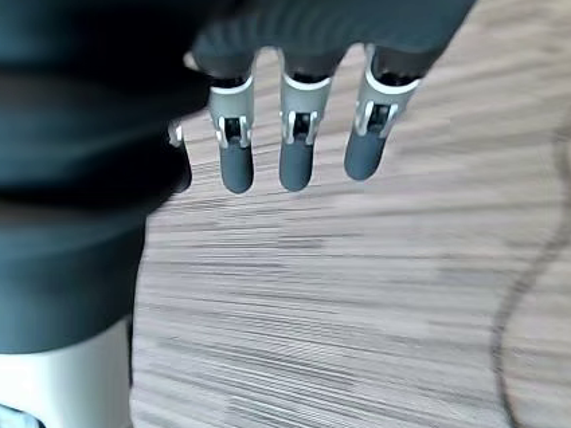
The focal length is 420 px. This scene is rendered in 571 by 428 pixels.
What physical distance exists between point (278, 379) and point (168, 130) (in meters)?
0.720

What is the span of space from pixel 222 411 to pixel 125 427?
28.90 inches

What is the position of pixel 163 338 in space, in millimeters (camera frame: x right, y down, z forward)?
(-272, 280, 897)

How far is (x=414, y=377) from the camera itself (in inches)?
24.53

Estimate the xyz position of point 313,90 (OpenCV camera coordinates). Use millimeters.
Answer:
(8, -36, 136)

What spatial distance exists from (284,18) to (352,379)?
0.666 m

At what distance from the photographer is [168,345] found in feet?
2.889

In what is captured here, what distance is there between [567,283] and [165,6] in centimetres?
67.0

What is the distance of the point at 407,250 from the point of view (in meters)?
0.727

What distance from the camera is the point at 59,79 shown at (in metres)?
0.043

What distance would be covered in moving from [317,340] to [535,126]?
46.2 centimetres

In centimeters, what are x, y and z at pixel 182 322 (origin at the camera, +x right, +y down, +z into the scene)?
(-22.6, 24.0, 89.1)

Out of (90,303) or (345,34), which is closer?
(90,303)

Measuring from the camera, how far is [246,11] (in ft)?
0.229

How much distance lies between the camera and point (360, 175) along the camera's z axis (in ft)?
0.616

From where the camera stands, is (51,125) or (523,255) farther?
(523,255)

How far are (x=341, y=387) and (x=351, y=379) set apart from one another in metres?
0.020

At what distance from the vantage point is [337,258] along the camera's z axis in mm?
783

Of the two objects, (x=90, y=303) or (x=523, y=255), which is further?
(x=523, y=255)

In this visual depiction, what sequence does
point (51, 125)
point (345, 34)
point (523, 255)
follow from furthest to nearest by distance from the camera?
point (523, 255)
point (345, 34)
point (51, 125)

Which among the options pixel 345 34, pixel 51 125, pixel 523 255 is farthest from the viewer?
pixel 523 255

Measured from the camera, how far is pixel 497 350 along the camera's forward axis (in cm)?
59.4

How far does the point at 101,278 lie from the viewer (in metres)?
0.056
